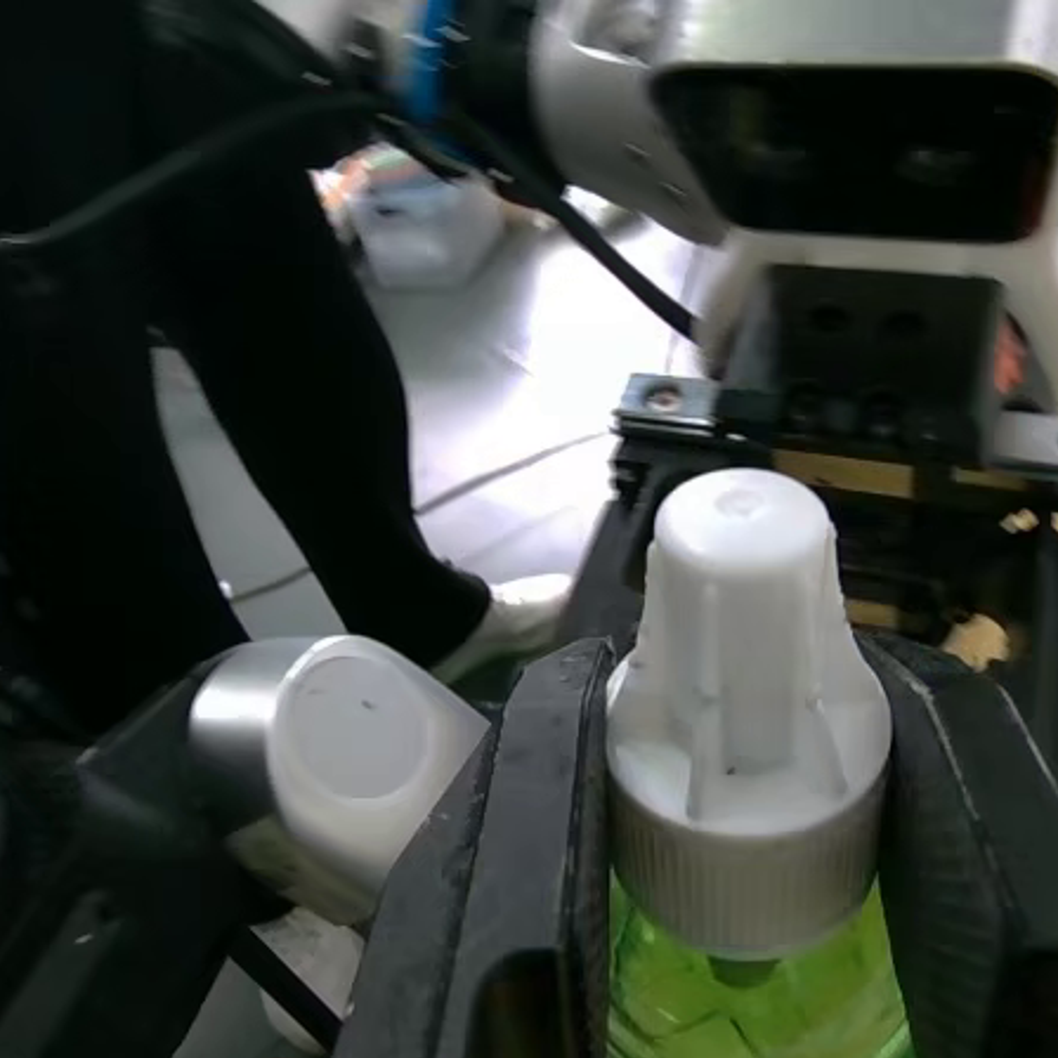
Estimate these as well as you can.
Let me know whether the small white cap seen at (745, 702) exceeds 0.52 in in width. -> yep
What's the z-distance of the small white cap seen at (745, 702) from the camera? In inches, please. Roughly is fine. -> 3 in
